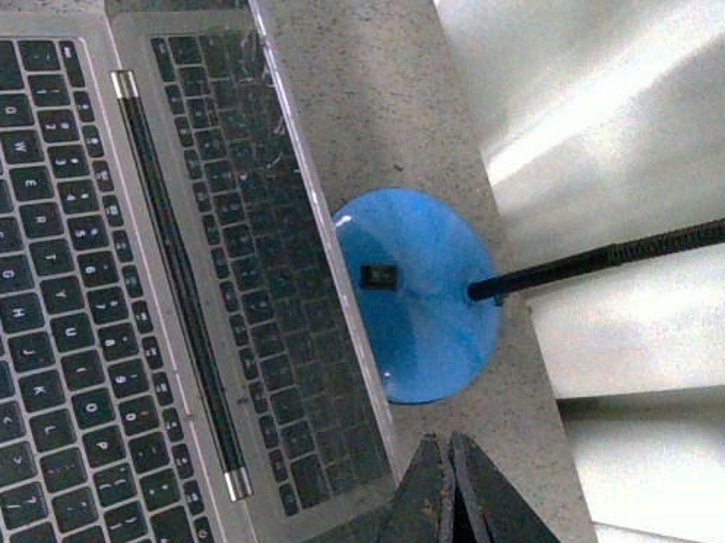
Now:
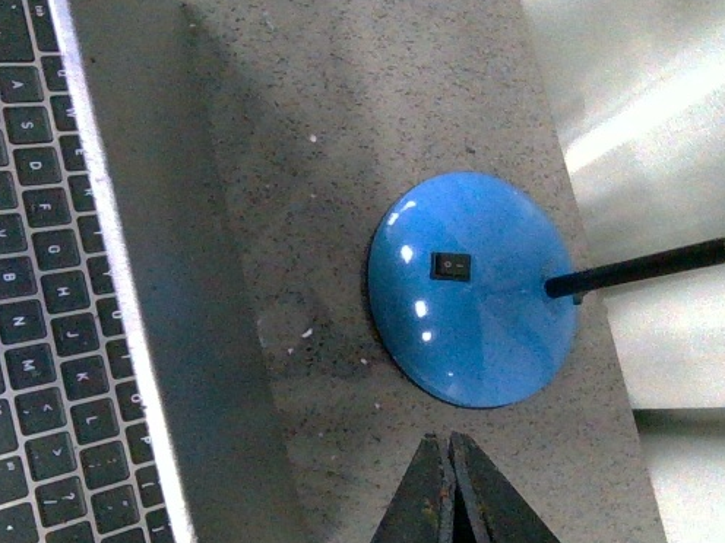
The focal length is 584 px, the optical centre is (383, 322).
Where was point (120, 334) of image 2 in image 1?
[75, 350]
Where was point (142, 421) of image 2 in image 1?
[98, 427]
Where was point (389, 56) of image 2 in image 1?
[320, 83]
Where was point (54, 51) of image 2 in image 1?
[2, 90]
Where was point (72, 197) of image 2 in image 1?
[24, 225]
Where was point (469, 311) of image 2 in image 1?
[399, 316]
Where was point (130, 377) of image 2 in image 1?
[86, 388]
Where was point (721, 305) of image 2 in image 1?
[623, 302]
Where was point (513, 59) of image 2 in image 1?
[437, 82]
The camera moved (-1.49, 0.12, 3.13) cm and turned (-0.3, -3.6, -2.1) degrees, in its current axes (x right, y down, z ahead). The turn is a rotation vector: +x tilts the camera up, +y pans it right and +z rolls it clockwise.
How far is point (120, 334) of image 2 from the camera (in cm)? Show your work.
In image 1: (75, 350)
Lens distortion: small
With the camera's turn undone = (75, 350) rotated by (0.3, 3.6, 2.1) degrees = (120, 336)
Disparity in y = 336 − 334 = 2 px, too small to triangulate
Depth by eye ≈ 25.5 cm
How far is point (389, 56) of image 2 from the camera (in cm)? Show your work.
In image 1: (320, 83)
Lens distortion: small
With the camera's turn undone = (320, 83) rotated by (0.3, 3.6, 2.1) degrees = (366, 79)
Disparity in x = 366 − 389 = -23 px
Pixels from centre = 366 − 383 = -17 px
Depth = (focal length × move right − pixels from centre × move ahead) ÷ disparity = (584 × (-1.49) − (-17) × 3.13) ÷ (-23) = (-870.16 − (-53.21)) ÷ (-23) = -816.95 ÷ (-23) = 35.5 cm
